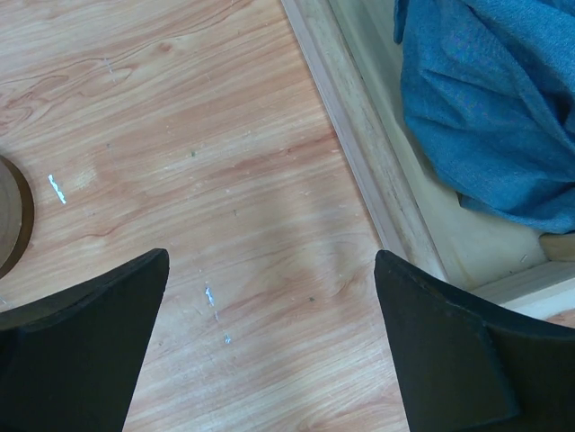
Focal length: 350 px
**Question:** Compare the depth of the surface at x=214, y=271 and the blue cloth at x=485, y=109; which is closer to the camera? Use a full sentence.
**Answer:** Looking at the surface at x=214, y=271 and the blue cloth at x=485, y=109, what sits nearer the lens is the blue cloth at x=485, y=109.

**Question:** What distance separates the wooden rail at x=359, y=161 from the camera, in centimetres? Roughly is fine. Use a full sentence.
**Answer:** In camera coordinates, the wooden rail at x=359, y=161 has a depth of 21 cm.

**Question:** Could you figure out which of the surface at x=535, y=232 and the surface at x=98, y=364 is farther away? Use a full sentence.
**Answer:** Between the surface at x=535, y=232 and the surface at x=98, y=364, the greater distance from the camera belongs to the surface at x=535, y=232.

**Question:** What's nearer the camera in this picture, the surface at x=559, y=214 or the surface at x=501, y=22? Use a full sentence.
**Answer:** Of the surface at x=559, y=214 and the surface at x=501, y=22, nearest the camera position is the surface at x=501, y=22.

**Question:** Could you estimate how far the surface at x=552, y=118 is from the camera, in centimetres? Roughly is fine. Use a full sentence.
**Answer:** Along the camera's viewing axis, the surface at x=552, y=118 is 16 cm out.

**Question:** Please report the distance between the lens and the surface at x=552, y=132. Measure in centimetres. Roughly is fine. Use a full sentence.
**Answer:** In camera coordinates, the surface at x=552, y=132 has a depth of 16 cm.

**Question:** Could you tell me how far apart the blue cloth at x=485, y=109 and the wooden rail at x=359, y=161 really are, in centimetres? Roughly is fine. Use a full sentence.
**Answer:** The 3D distance between the blue cloth at x=485, y=109 and the wooden rail at x=359, y=161 comes to 7 cm.

